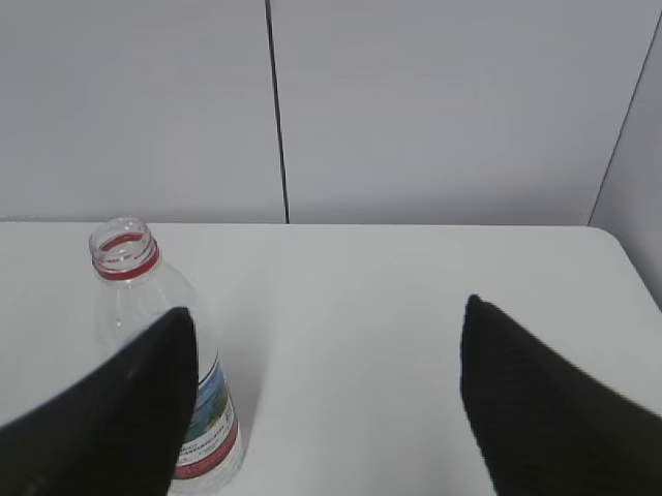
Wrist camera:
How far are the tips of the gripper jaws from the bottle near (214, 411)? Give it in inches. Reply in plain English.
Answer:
The straight-line distance between the gripper tips and the bottle near (214, 411) is 9.1 inches.
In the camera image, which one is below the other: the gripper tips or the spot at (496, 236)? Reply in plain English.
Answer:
In the camera image, the gripper tips are below the spot at (496, 236).
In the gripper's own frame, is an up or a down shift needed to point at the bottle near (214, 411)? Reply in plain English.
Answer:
To aim directly at the bottle near (214, 411), the end effector must shift, in its own frame, down.
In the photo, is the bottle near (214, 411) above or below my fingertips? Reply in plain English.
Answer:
The bottle near (214, 411) appears below the fingertips in the photo.
